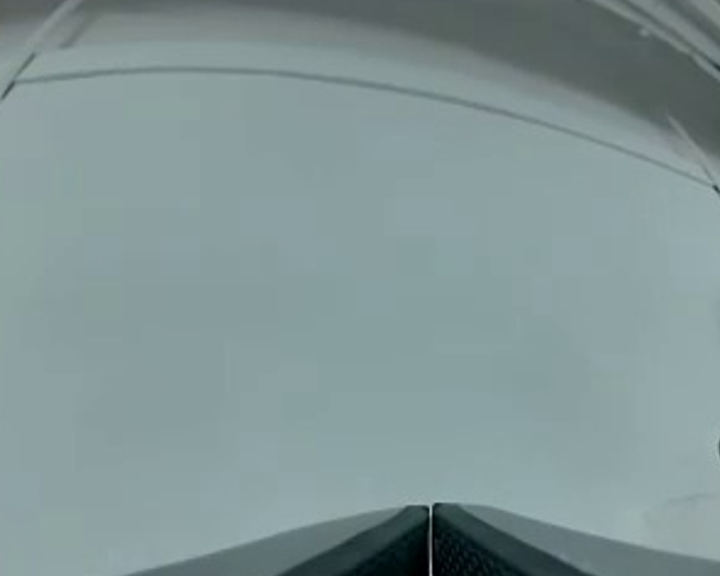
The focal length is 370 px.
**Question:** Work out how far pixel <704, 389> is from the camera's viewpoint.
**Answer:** 23.8 inches.

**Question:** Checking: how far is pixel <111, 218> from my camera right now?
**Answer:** 22.7 inches.

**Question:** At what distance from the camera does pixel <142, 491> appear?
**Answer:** 15.7 inches.

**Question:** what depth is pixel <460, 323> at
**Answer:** 23.0 inches.

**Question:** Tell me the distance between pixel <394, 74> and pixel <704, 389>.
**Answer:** 44.5 inches.

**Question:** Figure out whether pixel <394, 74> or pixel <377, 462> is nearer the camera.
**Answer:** Pixel <377, 462>.

